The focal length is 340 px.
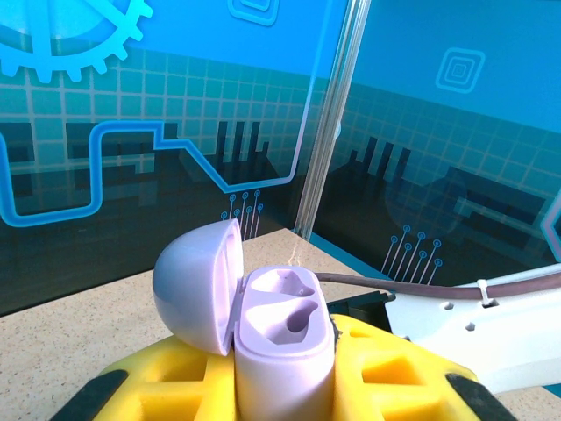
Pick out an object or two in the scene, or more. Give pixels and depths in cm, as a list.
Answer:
- lavender charging case (285, 333): 7.4 cm

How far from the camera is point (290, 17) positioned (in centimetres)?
67.4

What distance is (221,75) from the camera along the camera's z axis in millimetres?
619

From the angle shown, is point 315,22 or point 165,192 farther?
point 315,22

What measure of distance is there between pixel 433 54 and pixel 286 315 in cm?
76.2

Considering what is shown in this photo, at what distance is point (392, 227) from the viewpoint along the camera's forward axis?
813 mm

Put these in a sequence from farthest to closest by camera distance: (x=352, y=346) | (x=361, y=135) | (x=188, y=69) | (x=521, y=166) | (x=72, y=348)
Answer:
1. (x=361, y=135)
2. (x=521, y=166)
3. (x=188, y=69)
4. (x=72, y=348)
5. (x=352, y=346)

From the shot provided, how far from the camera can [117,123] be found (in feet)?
1.717

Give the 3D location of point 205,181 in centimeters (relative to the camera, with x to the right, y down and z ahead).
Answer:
(-15.2, -5.8, 69.2)

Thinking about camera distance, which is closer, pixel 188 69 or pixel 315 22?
pixel 188 69

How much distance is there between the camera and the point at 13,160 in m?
0.449

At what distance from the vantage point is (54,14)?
41.9cm

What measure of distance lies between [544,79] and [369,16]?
1.241ft

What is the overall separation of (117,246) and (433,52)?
0.718m

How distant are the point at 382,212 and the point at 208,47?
52.7 centimetres

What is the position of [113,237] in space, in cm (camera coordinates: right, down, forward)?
(-29.3, 4.8, 59.7)

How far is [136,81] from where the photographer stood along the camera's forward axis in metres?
0.518

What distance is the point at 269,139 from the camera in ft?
2.535
